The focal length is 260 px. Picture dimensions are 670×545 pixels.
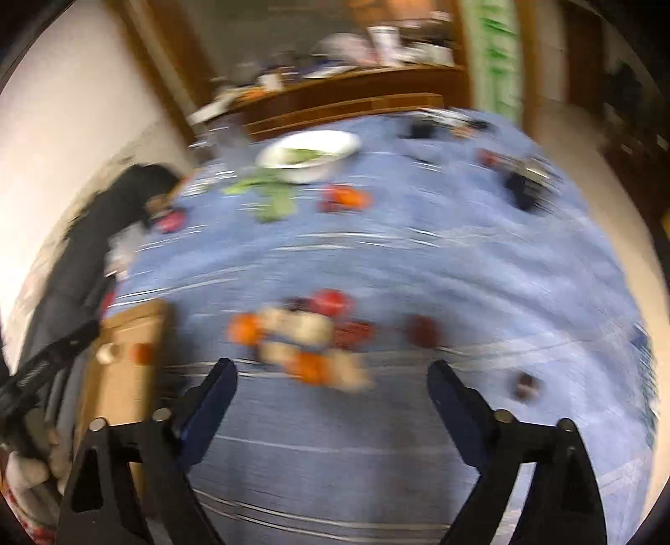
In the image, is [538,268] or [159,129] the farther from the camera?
[159,129]

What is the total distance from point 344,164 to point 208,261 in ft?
0.911

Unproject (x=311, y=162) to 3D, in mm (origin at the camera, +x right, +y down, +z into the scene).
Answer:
(-30, -192, 355)

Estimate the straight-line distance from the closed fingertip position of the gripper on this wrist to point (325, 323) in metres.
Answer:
0.112

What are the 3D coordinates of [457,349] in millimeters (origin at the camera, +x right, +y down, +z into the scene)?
(114, 55, 208)

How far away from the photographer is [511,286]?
0.219m

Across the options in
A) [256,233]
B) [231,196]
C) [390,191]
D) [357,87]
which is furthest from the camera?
[357,87]

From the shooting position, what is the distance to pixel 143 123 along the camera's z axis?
40.97 inches

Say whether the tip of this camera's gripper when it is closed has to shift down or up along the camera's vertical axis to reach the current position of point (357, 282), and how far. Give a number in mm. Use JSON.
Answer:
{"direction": "up", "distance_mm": 43}

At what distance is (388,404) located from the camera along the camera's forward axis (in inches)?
7.93

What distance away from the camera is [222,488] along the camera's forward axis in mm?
186

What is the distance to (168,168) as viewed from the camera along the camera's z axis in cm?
113.6

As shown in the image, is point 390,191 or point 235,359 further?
point 390,191

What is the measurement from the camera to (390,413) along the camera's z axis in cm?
19.6

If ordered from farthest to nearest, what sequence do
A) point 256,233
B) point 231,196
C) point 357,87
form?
1. point 357,87
2. point 231,196
3. point 256,233

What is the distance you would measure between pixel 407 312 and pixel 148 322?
396 mm

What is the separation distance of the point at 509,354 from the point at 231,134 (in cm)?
53.2

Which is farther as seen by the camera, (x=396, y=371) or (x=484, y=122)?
(x=484, y=122)

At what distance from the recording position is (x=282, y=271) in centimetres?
31.8

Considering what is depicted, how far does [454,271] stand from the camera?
250 mm

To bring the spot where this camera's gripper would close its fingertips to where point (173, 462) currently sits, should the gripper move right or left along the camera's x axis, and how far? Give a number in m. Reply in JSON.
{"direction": "left", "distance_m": 0.045}

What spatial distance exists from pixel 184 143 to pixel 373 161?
1.373 metres

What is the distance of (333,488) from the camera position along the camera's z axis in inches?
6.71

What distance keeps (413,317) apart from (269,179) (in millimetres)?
356

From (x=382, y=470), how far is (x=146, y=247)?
2.060 ft

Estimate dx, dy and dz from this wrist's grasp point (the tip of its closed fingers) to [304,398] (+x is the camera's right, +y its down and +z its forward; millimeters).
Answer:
(-26, 66, 96)

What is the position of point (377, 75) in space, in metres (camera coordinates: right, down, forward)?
(0.155, -0.720, 0.634)
